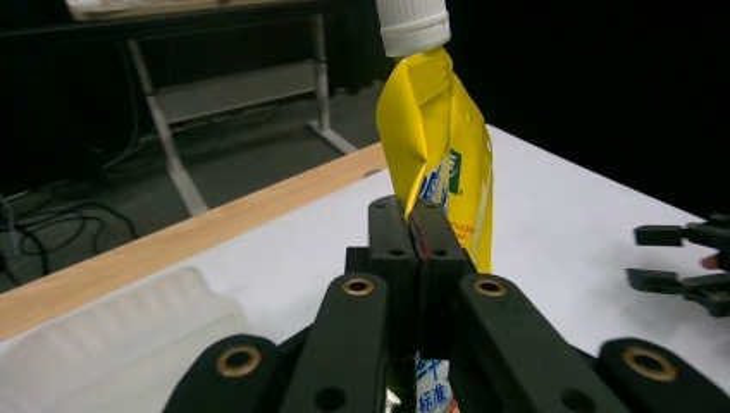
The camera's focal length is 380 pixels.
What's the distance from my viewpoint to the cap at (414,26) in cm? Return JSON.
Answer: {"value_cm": 11.2}
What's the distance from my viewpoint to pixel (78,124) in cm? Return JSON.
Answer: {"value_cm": 133.2}
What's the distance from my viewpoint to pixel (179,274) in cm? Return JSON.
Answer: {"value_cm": 28.5}
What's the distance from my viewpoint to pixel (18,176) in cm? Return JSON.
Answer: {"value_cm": 150.5}
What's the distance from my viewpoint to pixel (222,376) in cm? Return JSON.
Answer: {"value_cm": 5.4}
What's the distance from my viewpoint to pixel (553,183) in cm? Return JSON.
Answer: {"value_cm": 52.8}
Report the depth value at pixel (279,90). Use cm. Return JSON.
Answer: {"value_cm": 166.8}
